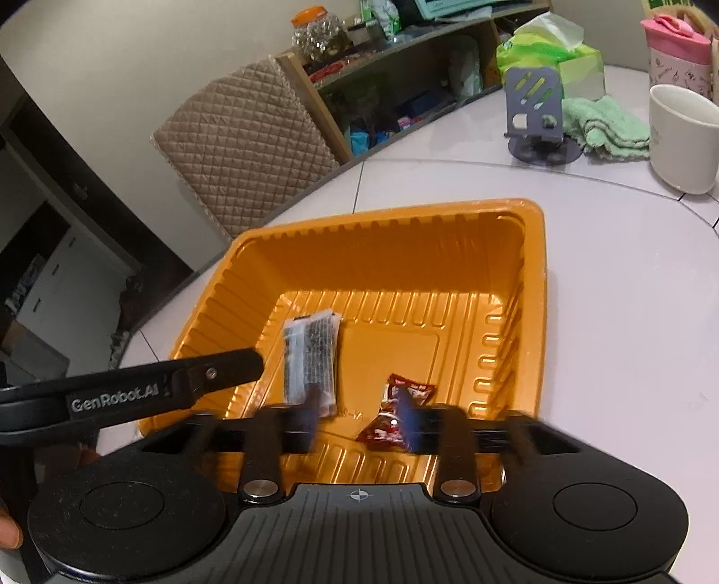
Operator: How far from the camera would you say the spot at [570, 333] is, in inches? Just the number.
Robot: 7.6
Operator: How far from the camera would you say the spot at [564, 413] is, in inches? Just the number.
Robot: 6.6
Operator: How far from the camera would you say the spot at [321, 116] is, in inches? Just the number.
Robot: 30.8
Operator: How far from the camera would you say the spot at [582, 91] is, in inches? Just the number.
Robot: 11.3
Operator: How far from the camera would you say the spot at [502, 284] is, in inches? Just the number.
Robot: 8.6
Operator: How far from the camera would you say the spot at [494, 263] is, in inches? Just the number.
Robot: 8.5
